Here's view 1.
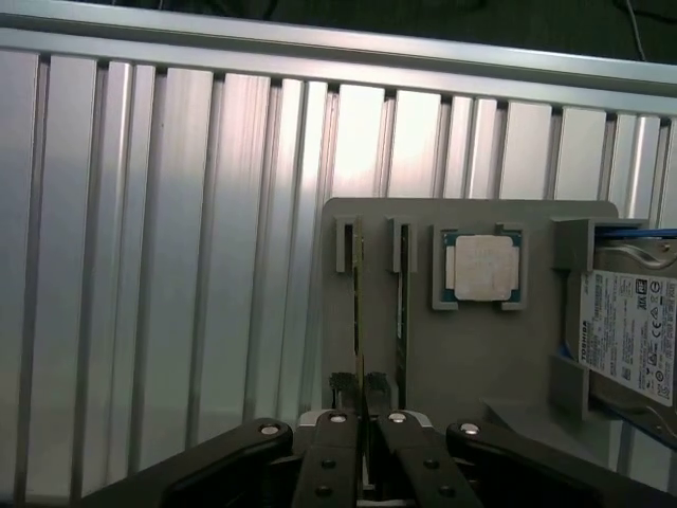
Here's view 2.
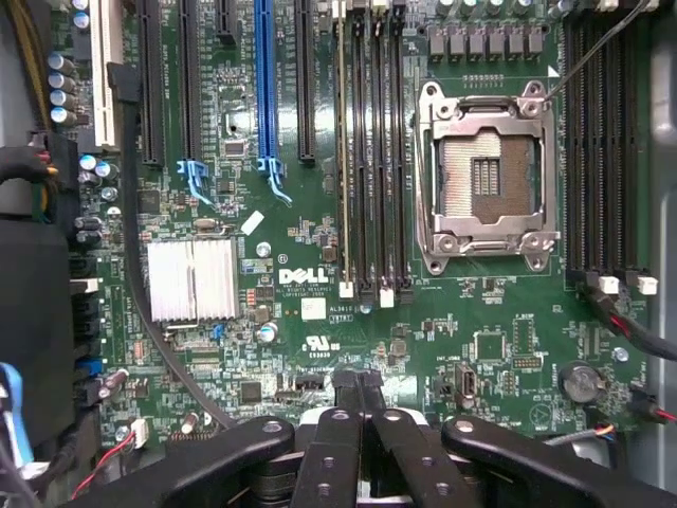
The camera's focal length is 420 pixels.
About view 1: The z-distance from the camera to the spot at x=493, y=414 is 0.279 m.
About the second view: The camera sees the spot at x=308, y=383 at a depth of 0.222 m.
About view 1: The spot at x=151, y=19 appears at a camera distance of 0.281 m.
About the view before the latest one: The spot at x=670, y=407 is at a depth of 0.195 m.
